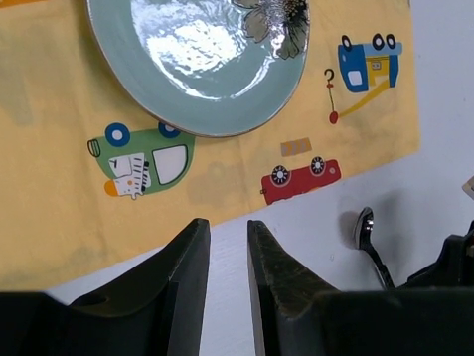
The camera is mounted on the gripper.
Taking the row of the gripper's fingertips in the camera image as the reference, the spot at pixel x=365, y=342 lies below it.
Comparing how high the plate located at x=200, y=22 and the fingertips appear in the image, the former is higher.
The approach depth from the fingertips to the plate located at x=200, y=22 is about 0.218 meters.
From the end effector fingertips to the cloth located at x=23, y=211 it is 0.180 meters.
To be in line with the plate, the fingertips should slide 0.027 meters left.
